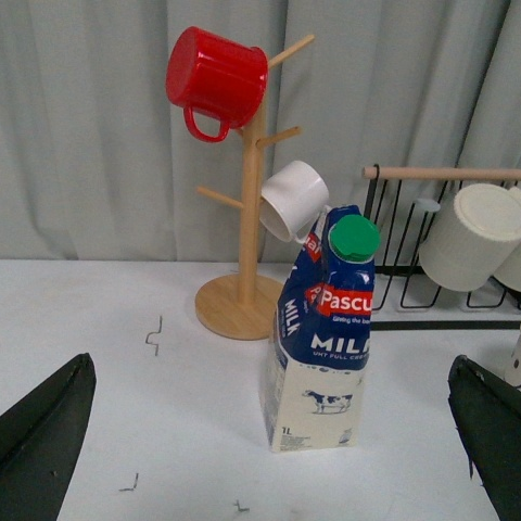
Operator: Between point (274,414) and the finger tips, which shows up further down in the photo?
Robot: Point (274,414)
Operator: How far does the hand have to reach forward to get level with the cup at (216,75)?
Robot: 310 mm
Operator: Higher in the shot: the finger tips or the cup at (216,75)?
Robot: The cup at (216,75)
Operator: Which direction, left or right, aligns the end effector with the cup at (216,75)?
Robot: Left
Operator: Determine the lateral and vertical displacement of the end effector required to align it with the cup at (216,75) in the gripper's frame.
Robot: Left by 15 mm, up by 28 mm
